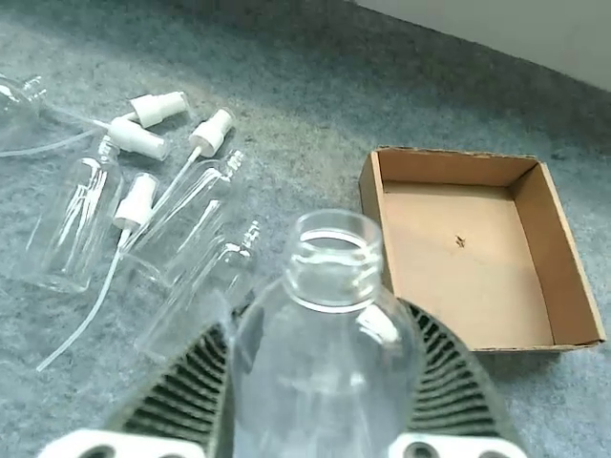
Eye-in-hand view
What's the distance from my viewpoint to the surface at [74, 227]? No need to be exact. 29 cm
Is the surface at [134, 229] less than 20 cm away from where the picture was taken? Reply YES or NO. NO
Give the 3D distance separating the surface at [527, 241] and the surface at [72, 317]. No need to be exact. 34 cm
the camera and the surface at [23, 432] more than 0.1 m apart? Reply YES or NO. YES
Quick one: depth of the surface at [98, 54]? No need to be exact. 36 cm
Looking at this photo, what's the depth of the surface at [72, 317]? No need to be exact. 27 cm
